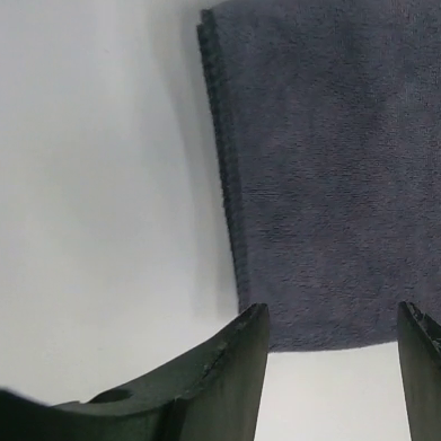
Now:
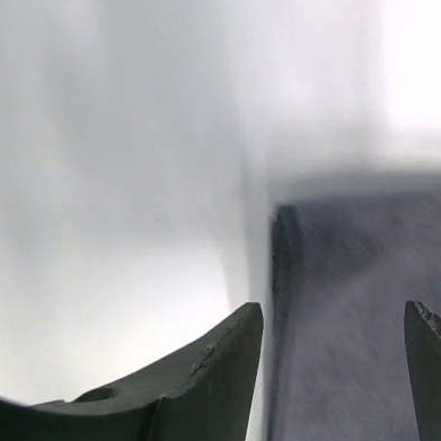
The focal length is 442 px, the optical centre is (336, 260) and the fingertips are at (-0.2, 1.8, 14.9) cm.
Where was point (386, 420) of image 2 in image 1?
[349, 249]
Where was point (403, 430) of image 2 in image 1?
[370, 262]
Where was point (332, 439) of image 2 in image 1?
[296, 267]
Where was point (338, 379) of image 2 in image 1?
[290, 198]
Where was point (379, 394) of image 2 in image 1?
[335, 217]
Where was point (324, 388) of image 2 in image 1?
[278, 208]
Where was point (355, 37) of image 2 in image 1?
out of view
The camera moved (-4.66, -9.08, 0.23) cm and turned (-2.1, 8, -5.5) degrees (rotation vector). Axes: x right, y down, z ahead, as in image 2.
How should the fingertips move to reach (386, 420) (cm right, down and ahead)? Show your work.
Same point in image 1: (349, 249)
Lens distortion: small
Without the rotation = (349, 249) rotated by (2.1, -8, 5.5) degrees = (289, 231)
Shift in y = 231 - 420 = -189 px
Pixels from centre = 231 - 260 = -29 px
Depth = (focal length * move down - pixels from centre * move ahead) / shift = (442 * (-9.08) - (-29) * 0.23) / (-189) = (-4013.36 - (-6.67)) / (-189) = -4006.69 / (-189) = 21.2 cm
Right of the camera = (x - centre x) * depth / focal length = (386 - 336) * 21.2 / 442 = 2.4 cm
Down from the camera = (y - centre y) * depth / focal length = (420 - 260) * 21.2 / 442 = 7.7 cm
From the fingertips = (right, down, depth) - fingertips = (2.4, 7.7, 21.2) - (-0.2, 1.8, 14.9) = (2.6, 5.9, 6.3) cm
Is that point where the fingertips would close? no
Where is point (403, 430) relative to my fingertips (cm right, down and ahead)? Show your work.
Same point in image 1: (370, 262)
Lens distortion: small
Without the rotation = (370, 262) rotated by (2.1, -8, 5.5) degrees = (309, 246)
Shift in y = 246 - 430 = -184 px
Pixels from centre = 246 - 260 = -14 px
Depth = (focal length * move down - pixels from centre * move ahead) / shift = (442 * (-9.08) - (-14) * 0.23) / (-184) = (-4013.36 - (-3.22)) / (-184) = -4010.14 / (-184) = 21.8 cm
Right of the camera = (x - centre x) * depth / focal length = (403 - 336) * 21.8 / 442 = 3.3 cm
Down from the camera = (y - centre y) * depth / focal length = (430 - 260) * 21.8 / 442 = 8.4 cm
From the fingertips = (right, down, depth) - fingertips = (3.3, 8.4, 21.8) - (-0.2, 1.8, 14.9) = (3.5, 6.6, 6.9) cm
Is that point where the fingertips would close? no
